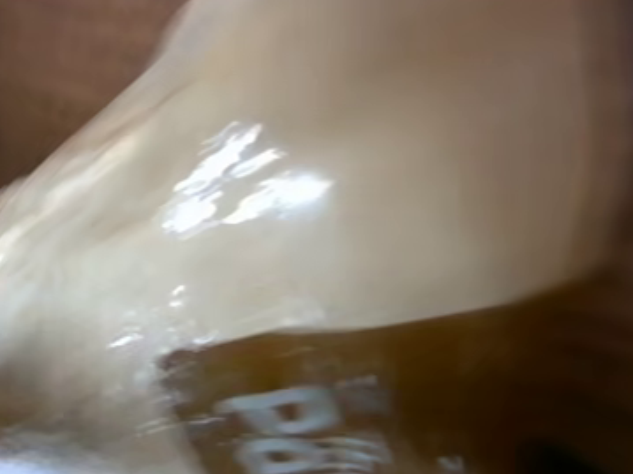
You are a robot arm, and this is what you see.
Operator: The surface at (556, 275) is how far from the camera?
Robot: Somewhere near 98 millimeters.
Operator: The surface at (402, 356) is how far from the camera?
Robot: Somewhere near 104 millimeters.
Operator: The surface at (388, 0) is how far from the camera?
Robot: Somewhere near 98 millimeters.
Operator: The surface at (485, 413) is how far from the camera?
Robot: Somewhere near 105 millimeters.
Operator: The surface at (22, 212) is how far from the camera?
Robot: Somewhere near 124 millimeters.
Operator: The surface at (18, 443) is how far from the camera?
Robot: Somewhere near 124 millimeters.
